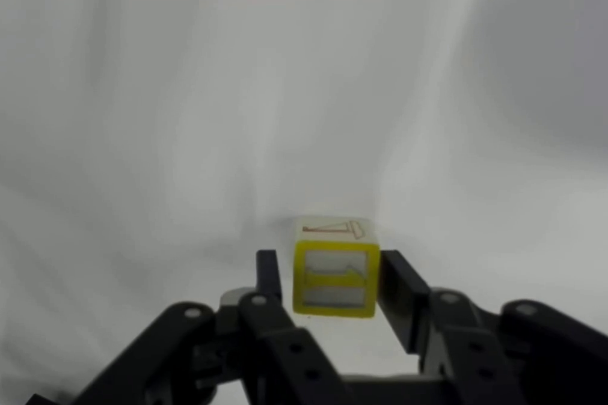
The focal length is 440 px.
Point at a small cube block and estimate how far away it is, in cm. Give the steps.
Pixel: (336, 279)
Edge pixels: (293, 263), (379, 269)
Span in pixels = sqrt((379 - 293)^2 + (269 - 263)^2) = 86 px
Physical span: about 3.1 cm
Depth = focal length * physical span / span in pixels = 440 * 3.1 / 86 = 15.9 cm
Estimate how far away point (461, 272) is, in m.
0.183
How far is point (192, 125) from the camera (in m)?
0.179
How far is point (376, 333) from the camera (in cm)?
19.6
